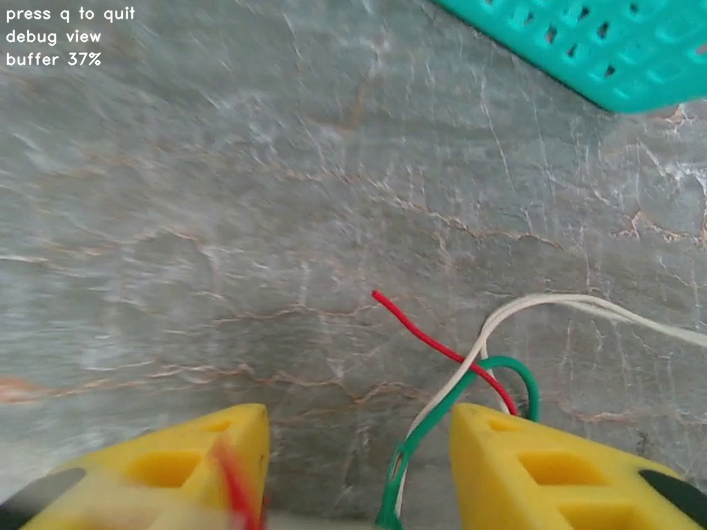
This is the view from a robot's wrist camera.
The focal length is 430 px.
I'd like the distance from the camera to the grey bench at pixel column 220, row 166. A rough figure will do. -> Looks like 12 centimeters.
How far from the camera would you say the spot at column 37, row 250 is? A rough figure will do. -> About 11 centimeters.
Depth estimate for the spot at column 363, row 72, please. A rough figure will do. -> It's 14 centimeters away.
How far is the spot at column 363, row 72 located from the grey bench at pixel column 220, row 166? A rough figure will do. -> 6 centimeters or so.
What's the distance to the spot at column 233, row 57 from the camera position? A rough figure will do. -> It's about 13 centimeters away.
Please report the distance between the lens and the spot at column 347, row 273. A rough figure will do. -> The depth is 13 centimeters.
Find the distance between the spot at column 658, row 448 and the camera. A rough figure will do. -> Looks like 14 centimeters.
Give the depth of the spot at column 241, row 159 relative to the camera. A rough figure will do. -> Around 12 centimeters.
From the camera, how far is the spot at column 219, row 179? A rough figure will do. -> 12 centimeters.
